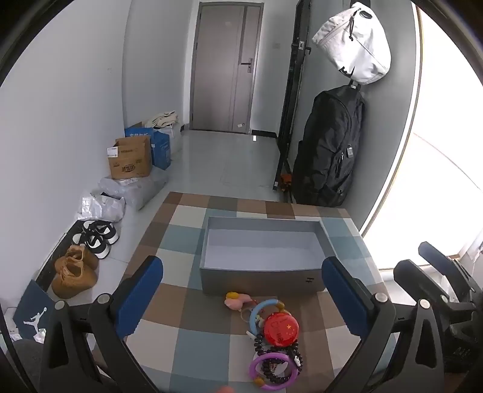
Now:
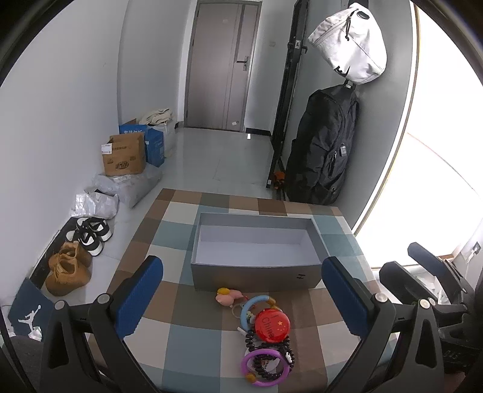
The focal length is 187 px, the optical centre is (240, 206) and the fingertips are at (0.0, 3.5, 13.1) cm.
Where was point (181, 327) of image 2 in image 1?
[190, 331]
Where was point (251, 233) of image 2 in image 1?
[260, 237]
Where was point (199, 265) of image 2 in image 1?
[208, 270]
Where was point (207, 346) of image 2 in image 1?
[215, 350]
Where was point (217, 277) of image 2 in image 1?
[226, 282]
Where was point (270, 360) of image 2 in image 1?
[279, 364]
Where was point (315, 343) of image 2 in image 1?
[324, 347]
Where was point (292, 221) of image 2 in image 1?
[300, 224]
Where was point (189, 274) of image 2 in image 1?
[198, 279]
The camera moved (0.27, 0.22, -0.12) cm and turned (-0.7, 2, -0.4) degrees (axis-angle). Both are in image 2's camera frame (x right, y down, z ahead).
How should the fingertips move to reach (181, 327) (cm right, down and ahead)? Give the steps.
Match in image 1: (190, 331)
Lens distortion: too large to triangulate
Depth ≈ 18.1 cm
Right of the camera ≈ -7.1 cm
Down from the camera ≈ 14.5 cm
From the fingertips = (right, down, depth) - fingertips = (-7.1, 14.5, 18.1) - (0.0, 3.5, 13.1) = (-7.1, 11.0, 5.0) cm
Is that point where the fingertips would close? no
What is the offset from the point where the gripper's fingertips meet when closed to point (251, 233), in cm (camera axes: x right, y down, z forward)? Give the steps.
Match in image 1: (260, 237)
Lens distortion: small
With the camera's turn undone = (260, 237) rotated by (0.7, -2, 0.4) degrees = (253, 235)
Shift in x = 253 - 251 = 2 px, too small to triangulate
Depth ≈ 29.6 cm
Right of the camera = (x - centre x) × depth / focal length = (251 - 240) × 29.6 / 187 = 1.7 cm
Down from the camera = (y - centre y) × depth / focal length = (233 - 206) × 29.6 / 187 = 4.3 cm
From the fingertips = (right, down, depth) - fingertips = (1.7, 4.3, 29.6) - (0.0, 3.5, 13.1) = (1.7, 0.8, 16.5) cm
Is that point where the fingertips would close? no
